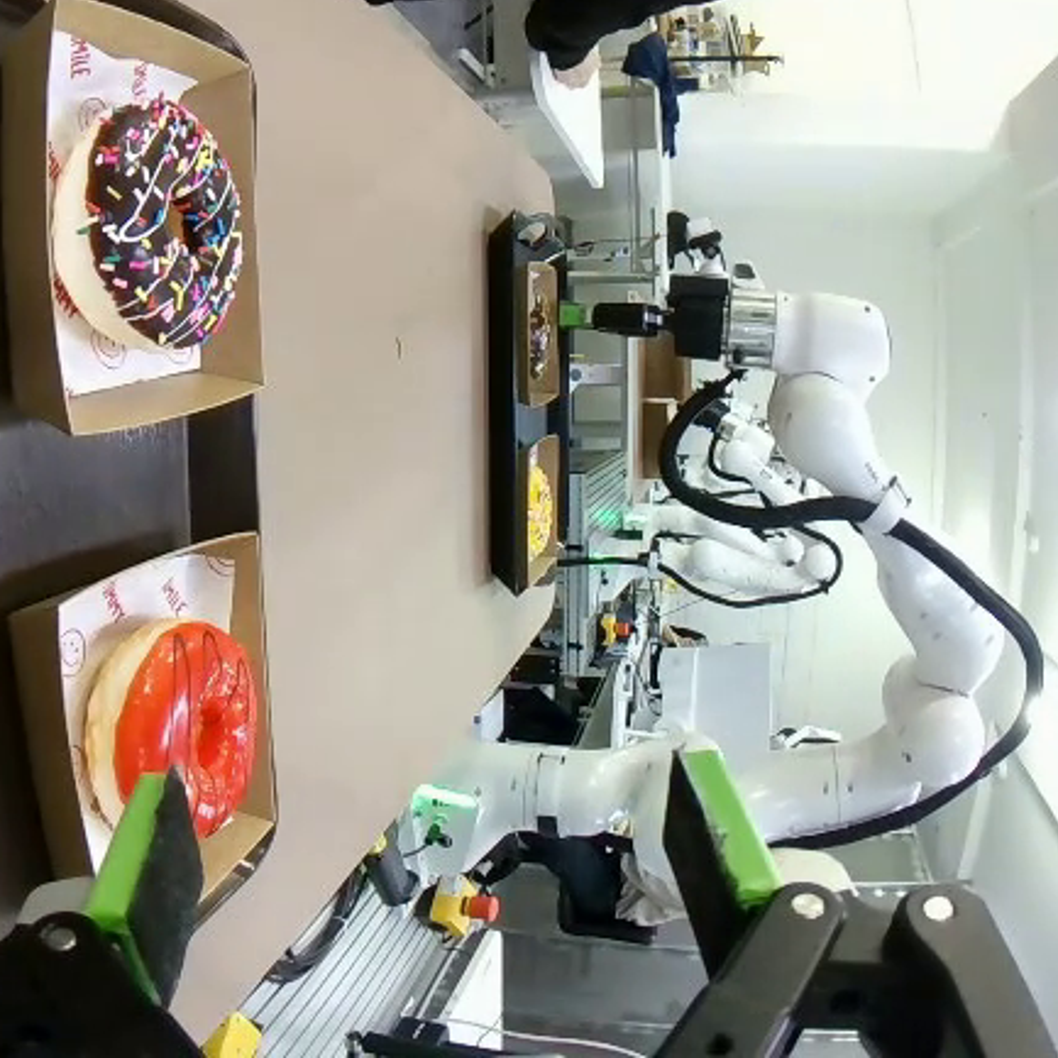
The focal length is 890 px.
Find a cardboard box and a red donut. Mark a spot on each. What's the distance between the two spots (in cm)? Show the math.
Cardboard box: at (538, 277), depth ≈ 91.0 cm
Red donut: at (169, 704), depth ≈ 31.5 cm
Gap in the image plane ≈ 36.0 cm
Depth gap = 91.0 − 31.5 = 59.5 cm
Distance = √(gap in the image plane² + depth gap²) = √(36.0² + 59.5²) = 69.5 cm
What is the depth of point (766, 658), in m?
2.345
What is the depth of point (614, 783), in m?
1.042
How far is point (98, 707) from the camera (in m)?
0.300
